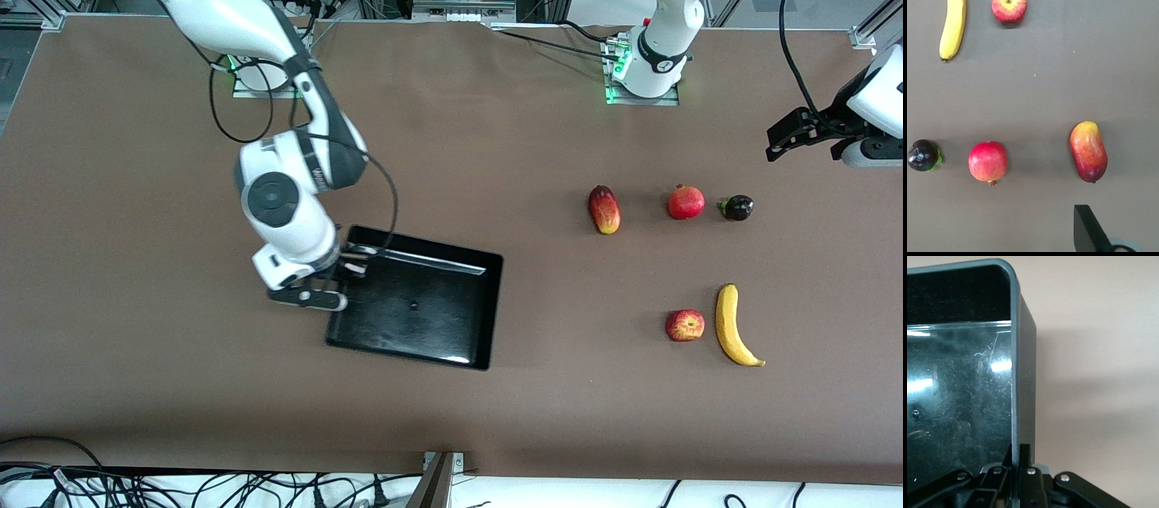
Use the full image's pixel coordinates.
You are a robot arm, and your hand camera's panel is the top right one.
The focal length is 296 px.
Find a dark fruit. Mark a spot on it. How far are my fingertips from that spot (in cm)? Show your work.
Where the fingertips would meet: at (989, 213), depth ~ 16.4 cm
Dark fruit: at (923, 155), depth ~ 56.8 cm
Ahead = object depth - fingertip depth = 56.8 - 16.4 = 40.4 cm
Right of the fingertips ~ -15.2 cm
Down from the fingertips ~ 4.2 cm
Distance = sqrt(ahead**2 + right**2 + down**2) = sqrt(40.4**2 + (-15.2)**2 + 4.2**2) = 43.4 cm
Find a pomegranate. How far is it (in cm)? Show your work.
Position in the image: (988, 161)
Edge pixels: (988, 142), (988, 182)
Span in pixels = 182 - 142 = 40 px
True span ~ 7.6 cm
Distance = focal length * true span / span in pixels = 296 * 7.6 / 40 = 56.2 cm
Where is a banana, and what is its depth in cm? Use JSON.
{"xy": [950, 7], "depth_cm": 54.3}
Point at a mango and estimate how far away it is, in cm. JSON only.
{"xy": [1088, 151], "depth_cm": 55.6}
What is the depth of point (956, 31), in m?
0.550
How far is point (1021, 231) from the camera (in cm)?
64.3
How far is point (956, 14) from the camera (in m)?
0.543
